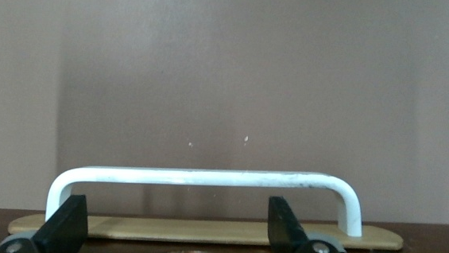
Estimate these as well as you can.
left or right for the white U-shaped bar handle at (346, 216)
Tell me briefly. Answer: Right, I think.
How far off is the white U-shaped bar handle at (346, 216) from whoever took this picture? Tell me briefly. Answer: Around 17.6 cm.
